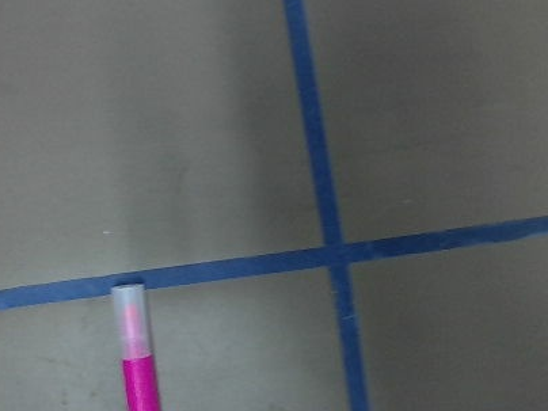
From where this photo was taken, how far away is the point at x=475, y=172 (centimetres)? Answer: The point at x=475, y=172 sits about 33.0cm away.
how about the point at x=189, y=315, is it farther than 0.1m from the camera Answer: Yes
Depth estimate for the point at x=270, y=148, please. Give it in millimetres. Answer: 320mm or so.
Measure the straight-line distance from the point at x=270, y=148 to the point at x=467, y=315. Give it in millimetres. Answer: Just about 132mm.
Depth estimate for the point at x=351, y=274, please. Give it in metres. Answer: I'd say 0.323m.
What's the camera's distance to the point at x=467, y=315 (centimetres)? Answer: Close to 32.8cm.
